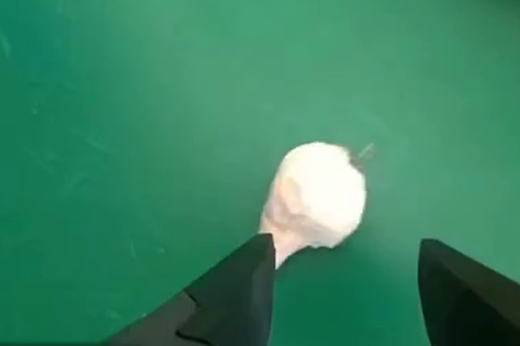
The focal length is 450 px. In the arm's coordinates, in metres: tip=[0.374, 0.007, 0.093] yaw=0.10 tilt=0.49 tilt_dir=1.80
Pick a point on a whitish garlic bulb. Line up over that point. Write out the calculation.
Whitish garlic bulb: pixel (311, 216)
Spot straight below the gripper: (345, 244)
Offset right in the picture ≈ -0.013 m
Offset up in the picture ≈ 0.011 m
Picture right, in the arm's axes = (cos(yaw), sin(yaw)) = (cos(0.10), sin(0.10)) = (0.995, 0.100)
Picture up, in the arm's axes = (-sin(yaw), cos(yaw)) = (-0.100, 0.995)
Move = offset right * picture right + offset up * picture up = -0.013 * (0.995, 0.100) + 0.011 * (-0.100, 0.995) = (-0.014, 0.010) m
Target = tip + move = (0.374, 0.007) + (-0.014, 0.010) = (0.360, 0.017) m
Distance to move = sqrt((-0.014)^2 + 0.010^2) = 0.017 m
Already lined up (within 0.02 m)? 0.017 < 0.02, so yes
